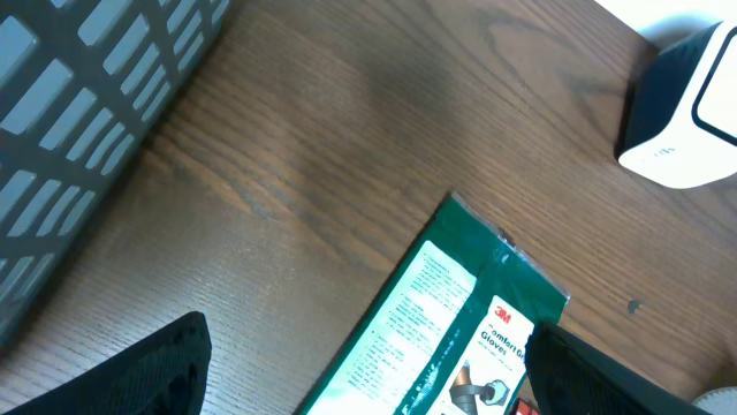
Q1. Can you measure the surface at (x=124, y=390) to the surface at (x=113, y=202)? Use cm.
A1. 22.4 cm

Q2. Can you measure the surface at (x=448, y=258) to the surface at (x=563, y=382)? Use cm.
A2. 21.0 cm

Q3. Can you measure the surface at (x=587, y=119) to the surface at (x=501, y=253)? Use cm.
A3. 16.7 cm

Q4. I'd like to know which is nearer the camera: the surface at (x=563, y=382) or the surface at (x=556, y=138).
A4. The surface at (x=563, y=382)

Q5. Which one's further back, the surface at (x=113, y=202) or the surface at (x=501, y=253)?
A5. The surface at (x=501, y=253)

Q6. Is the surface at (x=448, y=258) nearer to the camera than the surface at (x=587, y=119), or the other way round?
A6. The surface at (x=448, y=258)

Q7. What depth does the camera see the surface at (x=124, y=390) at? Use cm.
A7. 6.3 cm

